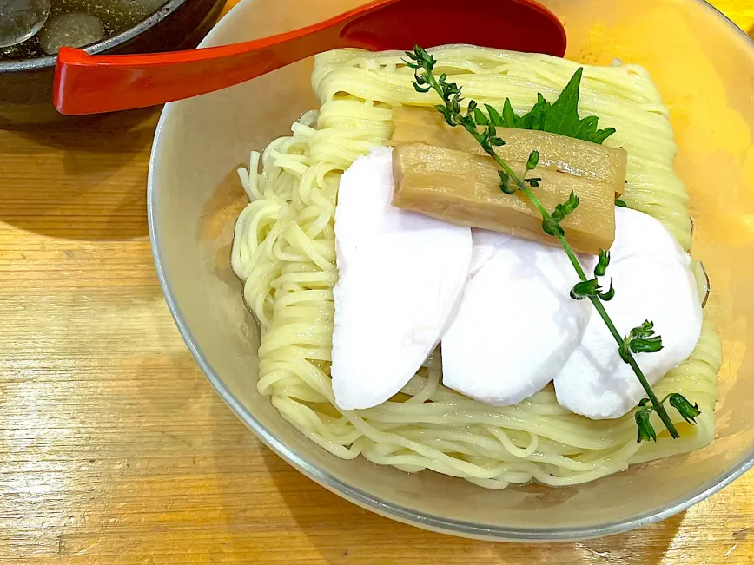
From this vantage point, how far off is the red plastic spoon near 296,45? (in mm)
Approx. 418 millimeters.
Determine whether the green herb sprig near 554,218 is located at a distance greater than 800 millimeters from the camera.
No.
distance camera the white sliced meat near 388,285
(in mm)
Approx. 370 millimeters.
